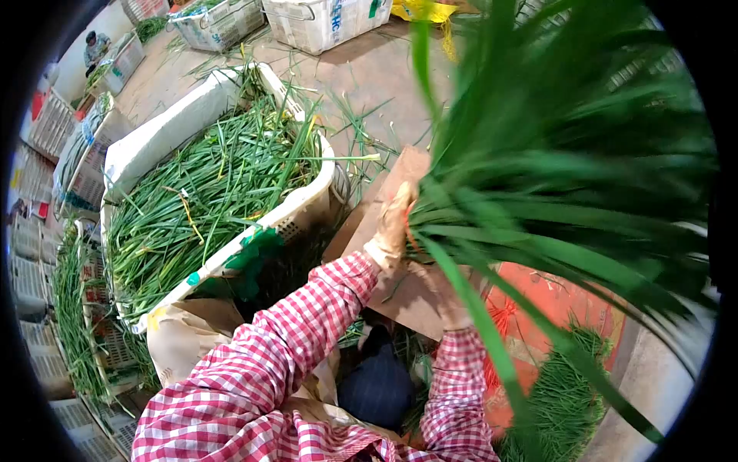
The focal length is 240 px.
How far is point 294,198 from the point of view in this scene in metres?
0.395

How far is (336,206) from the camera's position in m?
0.739

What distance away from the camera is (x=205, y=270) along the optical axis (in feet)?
1.170

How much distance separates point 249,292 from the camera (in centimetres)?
56.8

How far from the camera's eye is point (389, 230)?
32.8 centimetres

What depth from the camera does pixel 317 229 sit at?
0.692 m

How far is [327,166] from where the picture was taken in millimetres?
407
